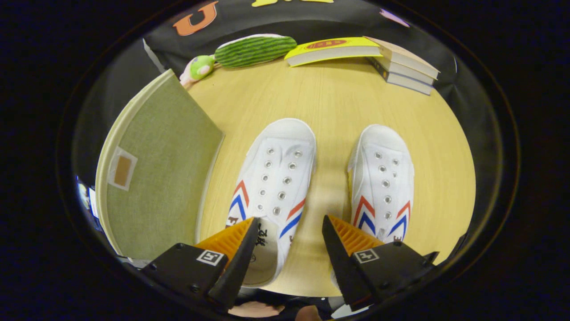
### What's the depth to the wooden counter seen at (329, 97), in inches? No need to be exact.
Roughly 10 in.

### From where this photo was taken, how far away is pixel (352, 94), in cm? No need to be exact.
It's about 25 cm away.

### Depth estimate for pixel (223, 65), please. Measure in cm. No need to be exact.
Around 37 cm.

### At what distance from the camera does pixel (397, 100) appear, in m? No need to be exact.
The depth is 0.23 m.

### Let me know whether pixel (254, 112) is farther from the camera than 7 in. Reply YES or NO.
YES.

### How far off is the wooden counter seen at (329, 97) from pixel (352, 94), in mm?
Looks like 55 mm.

